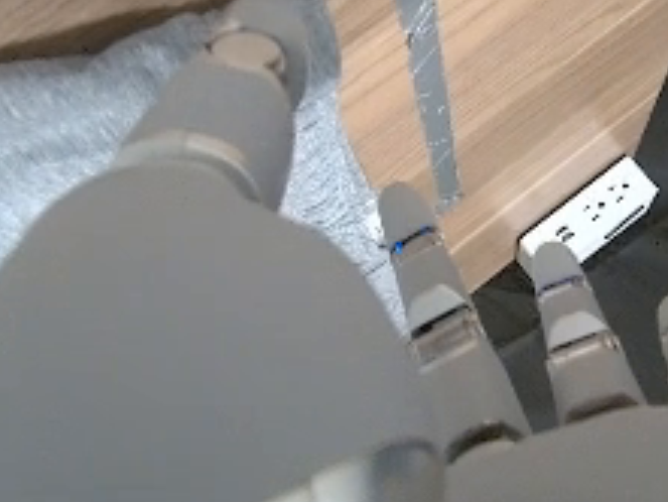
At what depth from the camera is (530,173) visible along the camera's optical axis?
0.537 m

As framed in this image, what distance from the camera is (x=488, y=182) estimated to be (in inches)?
19.57

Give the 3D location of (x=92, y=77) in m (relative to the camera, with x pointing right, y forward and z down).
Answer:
(-0.067, 0.201, -0.045)

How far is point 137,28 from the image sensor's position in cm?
22.1

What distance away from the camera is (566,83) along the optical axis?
439 mm

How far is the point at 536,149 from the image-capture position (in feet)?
1.642

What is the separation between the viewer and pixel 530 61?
385 mm

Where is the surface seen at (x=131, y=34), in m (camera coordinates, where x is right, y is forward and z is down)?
(-0.062, 0.221, -0.063)

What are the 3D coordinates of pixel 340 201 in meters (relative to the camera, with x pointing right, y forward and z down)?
(0.005, 0.350, -0.024)

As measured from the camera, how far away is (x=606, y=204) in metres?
0.648

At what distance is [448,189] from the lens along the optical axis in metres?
0.461

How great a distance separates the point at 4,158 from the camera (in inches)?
8.32
